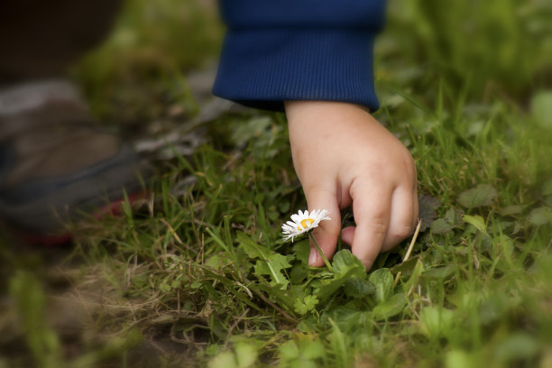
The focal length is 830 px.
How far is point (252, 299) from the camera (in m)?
0.392
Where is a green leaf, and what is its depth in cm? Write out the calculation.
Position in the image: (266, 261)
Edges: (238, 233), (288, 283)
Size in the image = sqrt((288 - 238)^2 + (283 - 233)^2) = 71 px
Actual size ≈ 3.3 cm
Depth = focal length * actual size / size in the image = 830 * 3.3 / 71 = 38.6 cm
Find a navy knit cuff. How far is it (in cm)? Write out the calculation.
Position in the image: (296, 66)
Edges: (218, 68), (372, 64)
Size in the image = sqrt((372 - 218)^2 + (68 - 64)^2) = 154 px
Actual size ≈ 8.3 cm
Depth = focal length * actual size / size in the image = 830 * 8.3 / 154 = 44.7 cm
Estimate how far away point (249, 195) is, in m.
0.448
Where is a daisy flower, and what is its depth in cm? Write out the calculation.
Position in the image: (303, 223)
Edges: (282, 233), (328, 211)
Size in the image = sqrt((328 - 282)^2 + (233 - 211)^2) = 51 px
Actual size ≈ 2.3 cm
Depth = focal length * actual size / size in the image = 830 * 2.3 / 51 = 37.4 cm
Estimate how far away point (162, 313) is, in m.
0.399
